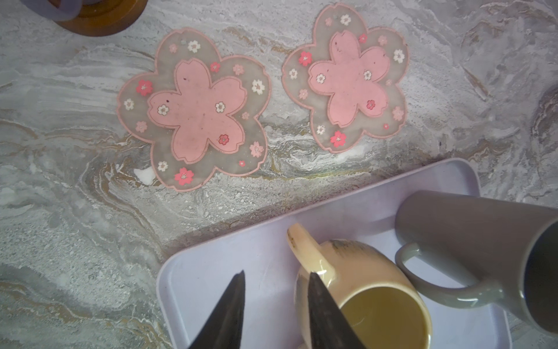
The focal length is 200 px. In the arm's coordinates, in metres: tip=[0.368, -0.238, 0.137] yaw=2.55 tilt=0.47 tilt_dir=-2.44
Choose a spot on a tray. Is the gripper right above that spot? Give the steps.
Tray: at (355, 216)
Where the gripper would land: (259, 220)
Gap right in the image ≈ 0.112 m
Gap up in the image ≈ -0.002 m
Image right, in the arm's axes = (cos(yaw), sin(yaw)) = (cos(2.55), sin(2.55)) = (-0.830, 0.558)
Image up, in the arm's axes = (-sin(yaw), cos(yaw)) = (-0.558, -0.830)
Move = gap right × image right + gap up × image up = 0.112 × (-0.830, 0.558) + (-0.002) × (-0.558, -0.830) = (-0.092, 0.064) m
New position = tip + move = (0.368, -0.238) + (-0.092, 0.064) = (0.276, -0.174) m
Distance to move = √((-0.092)² + 0.064²) = 0.112 m
Lined up (within 0.02 m)? 0.112 ≥ 0.02, so no
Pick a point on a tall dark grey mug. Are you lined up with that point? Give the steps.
Tall dark grey mug: at (489, 241)
Where the gripper would land: (259, 220)
Gap right in the image ≈ 0.164 m
Gap up in the image ≈ 0.000 m
Image right, in the arm's axes = (cos(yaw), sin(yaw)) = (cos(2.55), sin(2.55)) = (-0.830, 0.558)
Image up, in the arm's axes = (-sin(yaw), cos(yaw)) = (-0.558, -0.830)
Move = gap right × image right + gap up × image up = 0.164 × (-0.830, 0.558) + 0.000 × (-0.558, -0.830) = (-0.136, 0.092) m
New position = tip + move = (0.368, -0.238) + (-0.136, 0.092) = (0.232, -0.146) m
Distance to move = √((-0.136)² + 0.092²) = 0.164 m
Lined up (within 0.02 m)? 0.164 ≥ 0.02, so no
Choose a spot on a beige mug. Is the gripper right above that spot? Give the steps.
Beige mug: at (378, 301)
Where the gripper would land: (259, 220)
Gap right in the image ≈ 0.108 m
Gap up in the image ≈ -0.065 m
Image right, in the arm's axes = (cos(yaw), sin(yaw)) = (cos(2.55), sin(2.55)) = (-0.830, 0.558)
Image up, in the arm's axes = (-sin(yaw), cos(yaw)) = (-0.558, -0.830)
Move = gap right × image right + gap up × image up = 0.108 × (-0.830, 0.558) + (-0.065) × (-0.558, -0.830) = (-0.053, 0.114) m
New position = tip + move = (0.368, -0.238) + (-0.053, 0.114) = (0.315, -0.124) m
Distance to move = √((-0.053)² + 0.114²) = 0.126 m
Lined up (within 0.02 m)? 0.126 ≥ 0.02, so no
